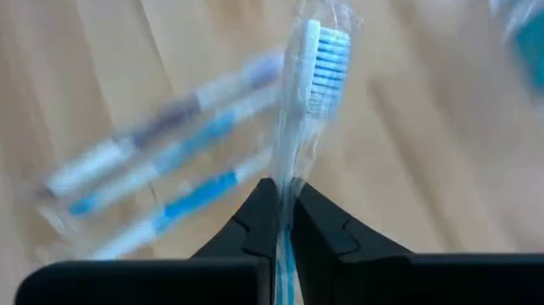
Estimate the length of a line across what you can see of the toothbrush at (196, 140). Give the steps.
Physical size ≈ 15.4 cm
Edge pixels: (75, 216), (278, 90)
Size in pixels = √((278 − 75)² + (216 − 90)²) = 239 px
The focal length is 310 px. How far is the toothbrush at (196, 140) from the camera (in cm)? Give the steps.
Depth = focal length × physical size / size in pixels = 310 × 15.4 / 239 = 20.0 cm
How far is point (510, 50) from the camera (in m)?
0.228
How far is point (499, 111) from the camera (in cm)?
21.7
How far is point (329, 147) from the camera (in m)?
0.210
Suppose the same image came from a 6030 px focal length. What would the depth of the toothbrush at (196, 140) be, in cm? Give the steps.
Depth = focal length × physical size / size in pixels = 6030 × 15.4 / 239 = 388.5 cm
